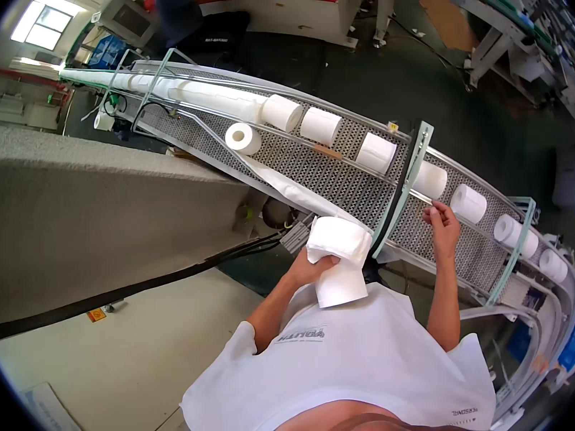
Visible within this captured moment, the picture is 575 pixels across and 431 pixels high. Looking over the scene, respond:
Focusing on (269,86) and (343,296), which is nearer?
(343,296)

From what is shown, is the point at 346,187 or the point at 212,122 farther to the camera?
the point at 212,122

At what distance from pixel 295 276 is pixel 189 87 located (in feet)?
2.908

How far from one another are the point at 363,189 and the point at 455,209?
0.348m

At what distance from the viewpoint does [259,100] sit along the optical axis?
0.687 metres

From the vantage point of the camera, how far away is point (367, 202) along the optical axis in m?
0.740

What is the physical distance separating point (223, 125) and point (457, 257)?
1113mm

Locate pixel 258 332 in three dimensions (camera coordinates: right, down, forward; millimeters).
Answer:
(-62, 252, 423)

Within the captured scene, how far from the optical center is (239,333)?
1.207 ft

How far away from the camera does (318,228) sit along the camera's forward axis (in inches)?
15.06

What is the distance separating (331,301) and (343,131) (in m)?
0.582

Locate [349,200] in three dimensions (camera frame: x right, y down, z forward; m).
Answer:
(0.219, -0.050, 0.758)

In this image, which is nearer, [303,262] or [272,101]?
[303,262]

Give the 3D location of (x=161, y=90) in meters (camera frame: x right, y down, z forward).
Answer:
(-0.619, -0.594, 0.816)

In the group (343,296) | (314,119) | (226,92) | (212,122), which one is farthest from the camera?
(212,122)

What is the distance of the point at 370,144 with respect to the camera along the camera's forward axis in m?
0.619

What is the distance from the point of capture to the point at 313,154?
2.531 feet

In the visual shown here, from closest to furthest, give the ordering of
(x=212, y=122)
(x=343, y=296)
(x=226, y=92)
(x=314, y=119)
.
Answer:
(x=343, y=296), (x=314, y=119), (x=226, y=92), (x=212, y=122)

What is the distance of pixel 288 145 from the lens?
0.791 metres

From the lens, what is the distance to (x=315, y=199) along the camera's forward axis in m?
0.710

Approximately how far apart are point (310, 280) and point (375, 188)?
18.16 inches

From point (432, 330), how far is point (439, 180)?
441mm

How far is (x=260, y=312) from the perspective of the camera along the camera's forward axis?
0.438m
